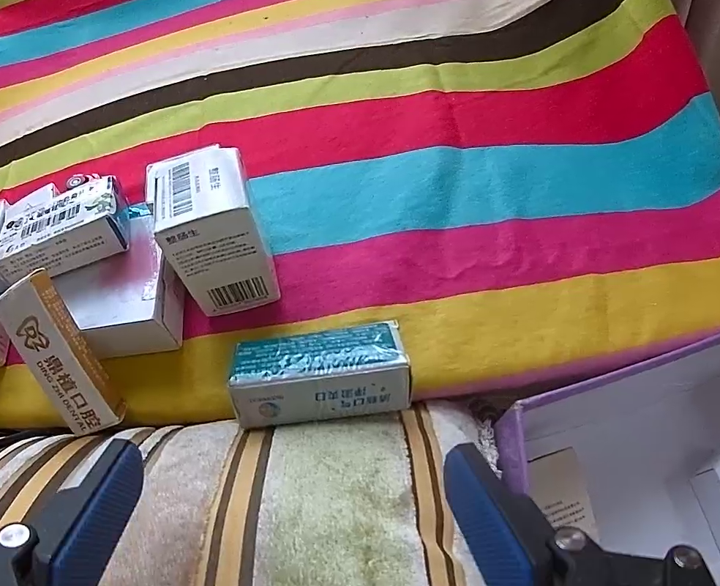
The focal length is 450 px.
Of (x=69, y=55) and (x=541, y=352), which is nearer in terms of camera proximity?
(x=541, y=352)

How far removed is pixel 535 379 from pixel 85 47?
0.576 m

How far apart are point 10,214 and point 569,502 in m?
0.373

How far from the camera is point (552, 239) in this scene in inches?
9.38

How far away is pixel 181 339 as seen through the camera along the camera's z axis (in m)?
0.207

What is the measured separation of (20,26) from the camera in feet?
1.331

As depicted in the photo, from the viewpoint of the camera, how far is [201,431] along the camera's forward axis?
17.5 centimetres

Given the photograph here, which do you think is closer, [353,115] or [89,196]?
[89,196]

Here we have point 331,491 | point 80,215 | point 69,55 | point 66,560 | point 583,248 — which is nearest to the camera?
point 66,560

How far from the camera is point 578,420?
0.221m

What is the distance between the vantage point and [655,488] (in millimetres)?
252

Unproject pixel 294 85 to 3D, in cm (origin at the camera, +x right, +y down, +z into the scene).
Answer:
(-4.7, -16.4, 32.5)

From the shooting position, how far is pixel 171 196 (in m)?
0.168

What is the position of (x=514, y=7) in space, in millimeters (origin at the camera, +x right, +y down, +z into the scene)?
(154, -267, 345)

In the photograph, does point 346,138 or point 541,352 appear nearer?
point 541,352

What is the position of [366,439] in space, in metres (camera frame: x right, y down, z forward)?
(0.003, 0.055, 0.164)

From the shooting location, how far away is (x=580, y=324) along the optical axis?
211 millimetres

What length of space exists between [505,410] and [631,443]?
0.155 m

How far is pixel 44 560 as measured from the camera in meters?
0.053

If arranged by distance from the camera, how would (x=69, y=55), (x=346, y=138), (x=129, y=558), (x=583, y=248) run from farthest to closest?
(x=69, y=55), (x=346, y=138), (x=583, y=248), (x=129, y=558)

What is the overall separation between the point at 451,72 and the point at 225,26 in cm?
24.6

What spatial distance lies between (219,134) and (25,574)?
11.78 inches

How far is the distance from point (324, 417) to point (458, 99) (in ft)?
0.823
